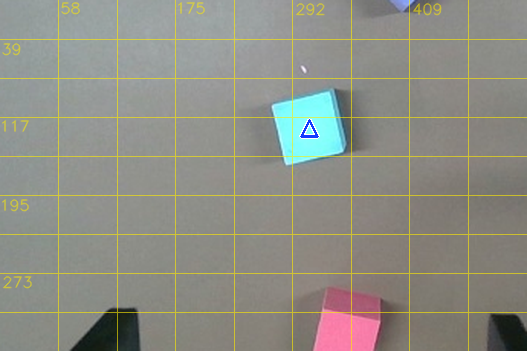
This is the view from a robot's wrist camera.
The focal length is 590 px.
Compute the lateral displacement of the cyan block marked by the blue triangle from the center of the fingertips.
1.3in to the left
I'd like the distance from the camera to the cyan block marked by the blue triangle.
around 22.9in
